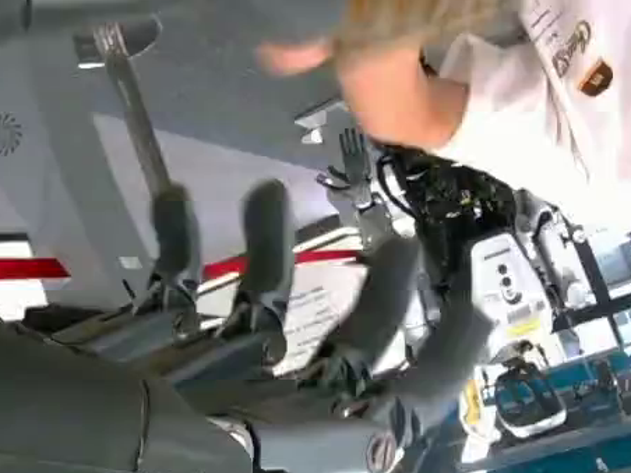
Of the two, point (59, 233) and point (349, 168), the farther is point (349, 168).
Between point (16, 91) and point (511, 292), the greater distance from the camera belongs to point (511, 292).
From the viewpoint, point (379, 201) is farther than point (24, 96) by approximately 0.69m.
